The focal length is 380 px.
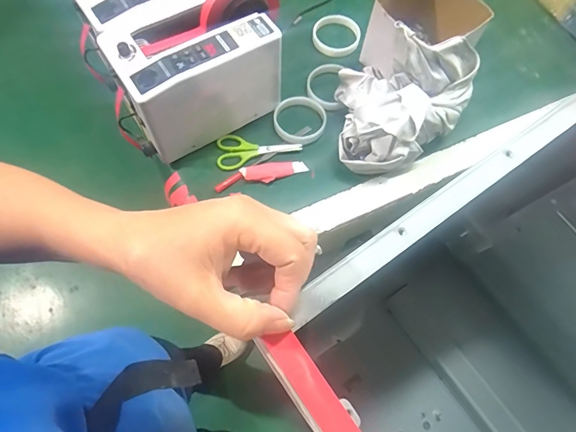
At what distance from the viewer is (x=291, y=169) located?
59.2 centimetres

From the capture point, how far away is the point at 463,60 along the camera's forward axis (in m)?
0.572

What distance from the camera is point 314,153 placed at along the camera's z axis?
1.964ft

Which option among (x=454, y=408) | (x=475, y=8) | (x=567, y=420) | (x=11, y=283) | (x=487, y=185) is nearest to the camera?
(x=487, y=185)

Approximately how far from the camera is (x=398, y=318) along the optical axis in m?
0.518

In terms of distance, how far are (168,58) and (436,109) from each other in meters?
0.382

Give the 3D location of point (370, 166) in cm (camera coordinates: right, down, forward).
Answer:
(12.0, -7.2, 56.2)

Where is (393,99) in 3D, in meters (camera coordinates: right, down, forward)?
(0.148, -0.164, 0.540)

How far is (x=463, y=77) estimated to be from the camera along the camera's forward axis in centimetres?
57.8

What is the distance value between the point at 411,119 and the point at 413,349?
0.305 metres

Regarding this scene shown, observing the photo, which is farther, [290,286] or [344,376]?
[344,376]

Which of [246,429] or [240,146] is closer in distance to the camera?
[240,146]

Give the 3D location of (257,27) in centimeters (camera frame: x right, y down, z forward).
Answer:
(-4.1, -25.0, 51.1)

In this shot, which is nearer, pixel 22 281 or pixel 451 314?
pixel 451 314

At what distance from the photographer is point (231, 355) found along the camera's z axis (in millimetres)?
1142

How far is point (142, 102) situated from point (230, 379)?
903mm

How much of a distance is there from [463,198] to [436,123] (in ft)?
1.178

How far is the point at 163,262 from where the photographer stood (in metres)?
0.181

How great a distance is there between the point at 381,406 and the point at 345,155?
34.4 cm

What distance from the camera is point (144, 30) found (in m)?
0.511

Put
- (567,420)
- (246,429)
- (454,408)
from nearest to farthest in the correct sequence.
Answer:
(454,408)
(567,420)
(246,429)

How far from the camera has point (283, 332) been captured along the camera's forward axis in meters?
0.200

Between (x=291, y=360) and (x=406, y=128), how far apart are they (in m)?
0.406
